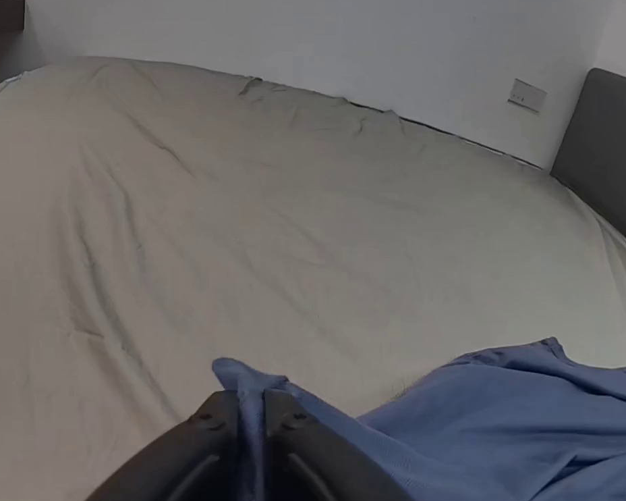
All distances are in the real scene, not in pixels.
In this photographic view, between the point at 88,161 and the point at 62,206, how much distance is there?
13.8cm

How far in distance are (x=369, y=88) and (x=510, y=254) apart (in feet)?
2.944

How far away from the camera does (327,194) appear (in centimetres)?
62.5

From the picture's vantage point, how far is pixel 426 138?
118.4 cm

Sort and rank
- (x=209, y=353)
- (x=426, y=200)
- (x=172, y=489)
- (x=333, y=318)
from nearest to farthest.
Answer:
(x=172, y=489), (x=209, y=353), (x=333, y=318), (x=426, y=200)

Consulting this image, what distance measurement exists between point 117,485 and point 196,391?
23.1 centimetres

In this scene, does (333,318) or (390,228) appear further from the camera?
(390,228)

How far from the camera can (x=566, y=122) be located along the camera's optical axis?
139.2cm

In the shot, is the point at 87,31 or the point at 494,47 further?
the point at 494,47

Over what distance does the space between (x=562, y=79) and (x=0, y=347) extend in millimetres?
1851

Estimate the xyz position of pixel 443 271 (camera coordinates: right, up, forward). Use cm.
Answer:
(18.4, -3.1, 52.5)

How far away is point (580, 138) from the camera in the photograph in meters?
1.296

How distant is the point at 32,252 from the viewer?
329mm

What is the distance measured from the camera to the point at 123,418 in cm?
23.6

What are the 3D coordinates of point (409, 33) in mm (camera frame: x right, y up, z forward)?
(363, 750, 1192)

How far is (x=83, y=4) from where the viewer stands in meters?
1.014

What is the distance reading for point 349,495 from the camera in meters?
0.065

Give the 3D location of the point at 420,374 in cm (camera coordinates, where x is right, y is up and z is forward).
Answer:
(10.7, -12.0, 35.8)

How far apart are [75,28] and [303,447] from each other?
1559 mm

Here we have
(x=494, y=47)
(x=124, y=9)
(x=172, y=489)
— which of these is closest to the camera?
(x=172, y=489)

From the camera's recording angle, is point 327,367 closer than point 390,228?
Yes

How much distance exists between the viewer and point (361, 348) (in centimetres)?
36.6

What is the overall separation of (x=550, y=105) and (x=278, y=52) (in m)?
1.137
